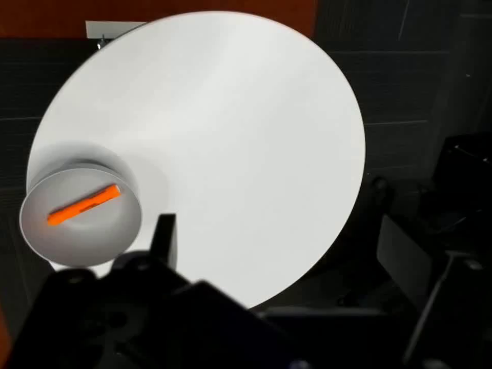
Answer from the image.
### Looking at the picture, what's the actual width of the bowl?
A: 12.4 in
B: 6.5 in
B: 6.5 in

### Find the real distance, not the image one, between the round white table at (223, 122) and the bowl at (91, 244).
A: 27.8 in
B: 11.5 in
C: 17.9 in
B: 11.5 in

